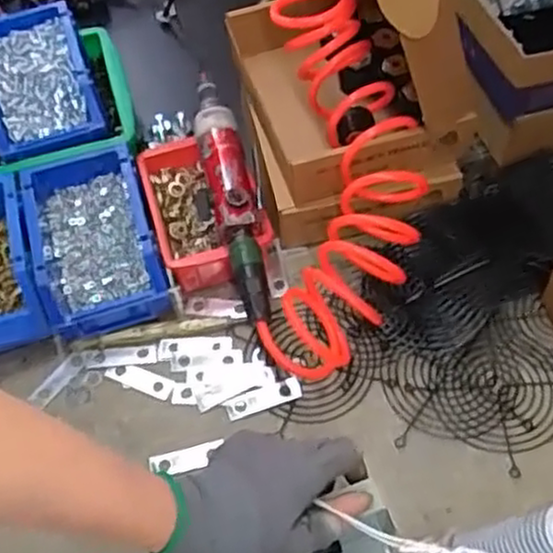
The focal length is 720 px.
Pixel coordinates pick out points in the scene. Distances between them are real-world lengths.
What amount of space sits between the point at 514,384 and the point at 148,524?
0.330 meters

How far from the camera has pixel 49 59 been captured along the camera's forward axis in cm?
70.9

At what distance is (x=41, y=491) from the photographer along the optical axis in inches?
14.90

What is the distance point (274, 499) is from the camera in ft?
1.493

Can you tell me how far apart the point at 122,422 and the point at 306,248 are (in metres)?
0.230

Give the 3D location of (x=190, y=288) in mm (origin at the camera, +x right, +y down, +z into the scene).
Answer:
(-80, 11, 668)

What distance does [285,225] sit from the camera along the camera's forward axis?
64.6 centimetres

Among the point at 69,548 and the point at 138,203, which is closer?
the point at 69,548

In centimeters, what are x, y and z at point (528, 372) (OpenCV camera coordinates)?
(21.2, 8.0, 59.7)

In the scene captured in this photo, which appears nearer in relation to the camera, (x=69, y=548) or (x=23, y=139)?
(x=69, y=548)

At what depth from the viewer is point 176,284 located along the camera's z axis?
0.667 meters

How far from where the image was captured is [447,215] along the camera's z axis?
670mm

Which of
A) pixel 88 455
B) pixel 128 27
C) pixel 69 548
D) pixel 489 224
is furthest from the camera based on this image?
pixel 128 27

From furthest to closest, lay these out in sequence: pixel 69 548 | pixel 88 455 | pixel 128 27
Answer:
1. pixel 128 27
2. pixel 69 548
3. pixel 88 455

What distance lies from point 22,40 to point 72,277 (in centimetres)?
26.3

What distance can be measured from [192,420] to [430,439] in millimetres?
195

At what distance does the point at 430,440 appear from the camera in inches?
22.61

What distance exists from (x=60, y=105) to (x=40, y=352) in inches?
9.17

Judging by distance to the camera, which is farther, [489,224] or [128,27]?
[128,27]

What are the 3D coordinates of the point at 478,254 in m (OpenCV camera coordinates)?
(0.180, -0.020, 0.628)

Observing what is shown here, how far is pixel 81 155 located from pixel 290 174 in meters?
0.201

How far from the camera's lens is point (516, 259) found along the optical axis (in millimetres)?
609

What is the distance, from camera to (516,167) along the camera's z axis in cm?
69.4
